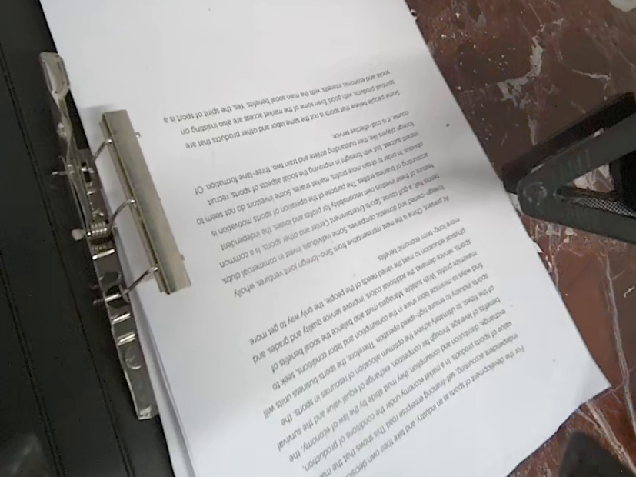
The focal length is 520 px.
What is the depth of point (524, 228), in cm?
33.3
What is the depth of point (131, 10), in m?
0.240
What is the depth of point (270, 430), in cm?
20.9
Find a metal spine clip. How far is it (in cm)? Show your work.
Pixel: (142, 198)
Opposite edges: (82, 240), (164, 211)
Apparent span = sqrt((164 - 82)^2 + (240 - 211)^2) = 87 px
Real span: about 3.4 cm
Depth = focal length * real span / apparent span = 520 * 3.4 / 87 = 20.3 cm
